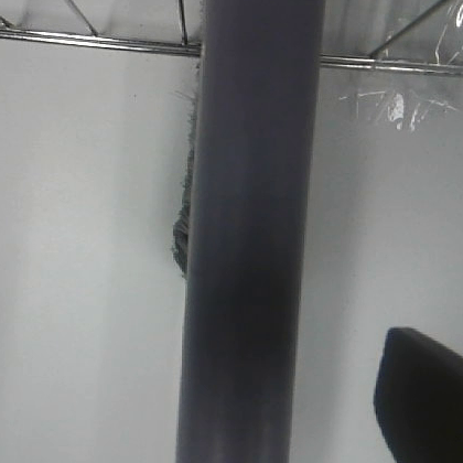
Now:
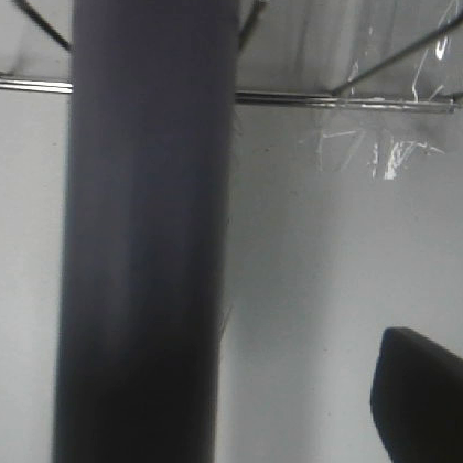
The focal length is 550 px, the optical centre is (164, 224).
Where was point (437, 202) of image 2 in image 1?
[451, 151]
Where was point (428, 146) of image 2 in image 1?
[445, 104]
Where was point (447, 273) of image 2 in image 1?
[457, 211]
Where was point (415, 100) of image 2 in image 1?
[436, 63]
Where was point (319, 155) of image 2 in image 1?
[355, 110]
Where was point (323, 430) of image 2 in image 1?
[348, 343]
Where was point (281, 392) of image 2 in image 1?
[314, 310]
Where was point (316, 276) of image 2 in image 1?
[349, 211]
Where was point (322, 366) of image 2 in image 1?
[350, 288]
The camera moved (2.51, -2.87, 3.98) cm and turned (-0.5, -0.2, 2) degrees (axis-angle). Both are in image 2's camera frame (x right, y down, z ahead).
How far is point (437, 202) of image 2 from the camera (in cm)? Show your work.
In image 1: (451, 151)
Lens distortion: small
Corrected for the turn = (451, 151) rotated by (0.5, 0.2, -2) degrees = (451, 136)
Disparity in y = 136 - 202 = -66 px
Pixels from centre = 136 - 224 = -88 px
Depth = (focal length × move down - pixels from centre × move ahead) / disparity = (550 × (-2.87) - (-88) × 3.98) / (-66) = (-1578.5 - (-350.24)) / (-66) = -1228.26 / (-66) = 18.6 cm
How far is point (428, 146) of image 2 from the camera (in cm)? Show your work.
In image 1: (445, 104)
Lens distortion: small
Corrected for the turn = (445, 104) rotated by (0.5, 0.2, -2) degrees = (444, 89)
Disparity in y = 89 - 146 = -57 px
Pixels from centre = 89 - 224 = -135 px
Depth = (focal length × move down - pixels from centre × move ahead) / disparity = (550 × (-2.87) - (-135) × 3.98) / (-57) = (-1578.5 - (-537.3)) / (-57) = -1041.2 / (-57) = 18.3 cm
